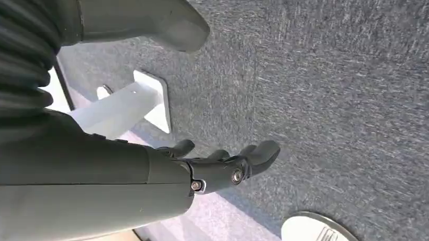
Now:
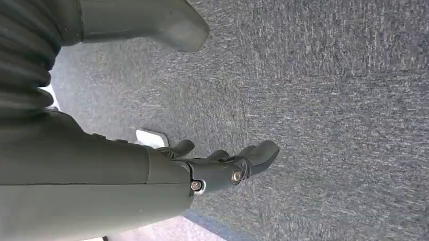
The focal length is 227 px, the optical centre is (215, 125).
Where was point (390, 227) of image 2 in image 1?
[371, 208]
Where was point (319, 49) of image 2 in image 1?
[360, 20]
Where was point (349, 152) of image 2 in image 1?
[355, 137]
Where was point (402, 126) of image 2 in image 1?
[420, 122]
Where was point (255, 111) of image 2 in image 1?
[267, 75]
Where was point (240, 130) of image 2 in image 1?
[247, 92]
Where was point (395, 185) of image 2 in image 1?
[390, 175]
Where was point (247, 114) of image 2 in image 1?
[258, 76]
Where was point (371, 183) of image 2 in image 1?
[367, 168]
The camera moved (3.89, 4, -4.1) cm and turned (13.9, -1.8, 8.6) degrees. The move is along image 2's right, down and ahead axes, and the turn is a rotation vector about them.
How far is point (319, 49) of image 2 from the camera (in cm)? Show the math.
In image 1: (360, 20)
Lens distortion: small
Without the rotation = (360, 20) rotated by (-13.9, 1.8, -8.6) degrees = (345, 61)
Parallax in x = 345 − 319 = 26 px
Pixels from centre = 345 − 215 = 130 px
Depth = (focal length × move right − pixels from centre × move ahead) ÷ parallax = (227 × 3.89 − 130 × (-4.1)) ÷ 26 = (883.03 − (-533)) ÷ 26 = 1416.03 ÷ 26 = 54.5 cm
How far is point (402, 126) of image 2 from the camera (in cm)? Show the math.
In image 1: (420, 122)
Lens distortion: small
Without the rotation = (420, 122) rotated by (-13.9, 1.8, -8.6) degrees = (437, 146)
Parallax in x = 437 − 402 = 35 px
Pixels from centre = 437 − 215 = 222 px
Depth = (focal length × move right − pixels from centre × move ahead) ÷ parallax = (227 × 3.89 − 222 × (-4.1)) ÷ 35 = (883.03 − (-910.2)) ÷ 35 = 1793.23 ÷ 35 = 51.2 cm
